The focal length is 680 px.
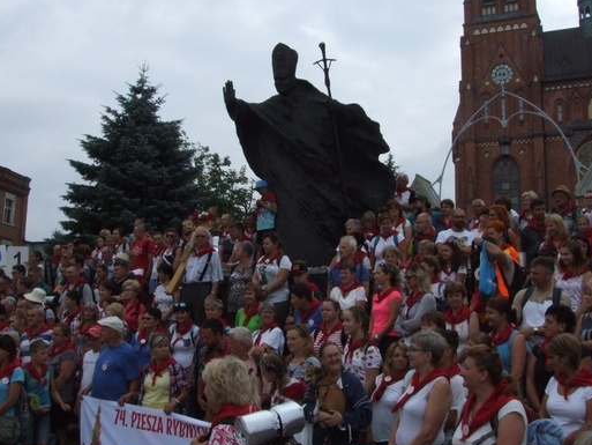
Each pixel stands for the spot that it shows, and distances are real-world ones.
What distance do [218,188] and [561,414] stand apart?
31.2m

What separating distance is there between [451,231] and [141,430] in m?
5.29

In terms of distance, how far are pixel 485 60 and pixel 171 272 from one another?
63694mm

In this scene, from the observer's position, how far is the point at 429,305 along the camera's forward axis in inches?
277

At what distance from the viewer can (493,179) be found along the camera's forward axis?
2632 inches

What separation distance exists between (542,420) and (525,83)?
67403 millimetres

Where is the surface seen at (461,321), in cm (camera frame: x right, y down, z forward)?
(163, 98, 672)

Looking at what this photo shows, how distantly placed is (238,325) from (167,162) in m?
16.0

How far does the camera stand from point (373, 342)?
6242 mm

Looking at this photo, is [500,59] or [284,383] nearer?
[284,383]

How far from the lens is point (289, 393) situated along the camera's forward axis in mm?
4798

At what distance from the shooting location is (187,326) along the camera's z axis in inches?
302

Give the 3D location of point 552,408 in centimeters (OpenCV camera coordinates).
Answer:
(176, 128, 468)

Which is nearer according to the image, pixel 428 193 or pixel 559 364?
pixel 559 364

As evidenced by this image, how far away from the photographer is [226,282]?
10.1 metres

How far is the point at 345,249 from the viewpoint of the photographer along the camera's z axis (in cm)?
853

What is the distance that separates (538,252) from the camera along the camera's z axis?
899cm

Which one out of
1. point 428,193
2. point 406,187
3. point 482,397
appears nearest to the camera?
point 482,397

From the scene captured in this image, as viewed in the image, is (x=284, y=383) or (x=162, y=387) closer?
(x=284, y=383)

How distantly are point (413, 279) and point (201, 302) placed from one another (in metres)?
3.43

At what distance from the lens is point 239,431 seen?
3.31 metres

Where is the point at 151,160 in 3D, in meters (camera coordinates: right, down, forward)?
(-4.78, -2.06, 22.42)

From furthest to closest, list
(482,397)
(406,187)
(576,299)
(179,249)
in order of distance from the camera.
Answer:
1. (406,187)
2. (179,249)
3. (576,299)
4. (482,397)
